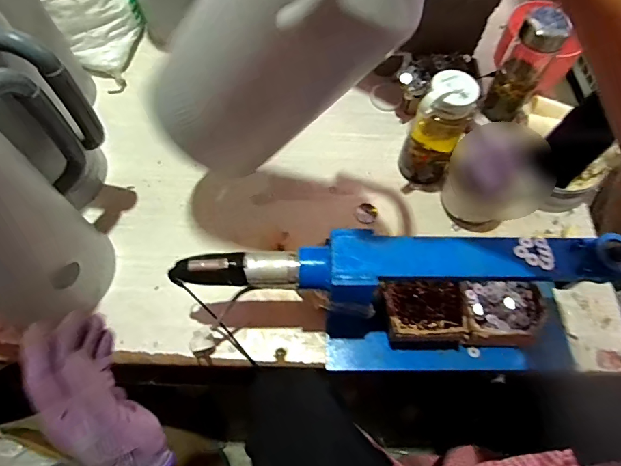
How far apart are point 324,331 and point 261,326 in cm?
9.5

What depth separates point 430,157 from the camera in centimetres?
69.0

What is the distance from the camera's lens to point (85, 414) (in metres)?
0.328

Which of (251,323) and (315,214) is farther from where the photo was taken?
(315,214)

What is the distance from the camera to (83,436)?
33.3 cm

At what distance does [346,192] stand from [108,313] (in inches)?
16.22

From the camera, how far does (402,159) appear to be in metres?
0.724

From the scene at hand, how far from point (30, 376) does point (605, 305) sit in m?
0.731

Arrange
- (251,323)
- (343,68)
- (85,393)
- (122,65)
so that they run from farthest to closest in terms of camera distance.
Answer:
(122,65) > (251,323) > (343,68) > (85,393)

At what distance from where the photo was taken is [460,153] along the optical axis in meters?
0.648

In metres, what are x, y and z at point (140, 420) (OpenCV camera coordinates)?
(-0.145, 0.160, 0.360)

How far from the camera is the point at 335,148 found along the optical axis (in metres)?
0.746

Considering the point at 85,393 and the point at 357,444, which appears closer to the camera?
the point at 85,393

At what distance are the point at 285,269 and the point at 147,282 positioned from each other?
0.258 meters

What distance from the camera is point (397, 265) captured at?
18.33 inches

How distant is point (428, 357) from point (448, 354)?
0.095 feet

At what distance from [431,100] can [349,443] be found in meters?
0.477

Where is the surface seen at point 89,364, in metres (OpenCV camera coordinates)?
(-0.173, 0.104, 0.334)

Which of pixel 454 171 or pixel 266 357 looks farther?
pixel 454 171

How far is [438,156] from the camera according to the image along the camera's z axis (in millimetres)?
675

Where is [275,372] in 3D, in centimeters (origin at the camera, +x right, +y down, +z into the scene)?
(-4.7, 19.2, 57.4)

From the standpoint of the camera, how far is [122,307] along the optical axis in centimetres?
61.1

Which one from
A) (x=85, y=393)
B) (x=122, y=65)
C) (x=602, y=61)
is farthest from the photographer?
(x=122, y=65)
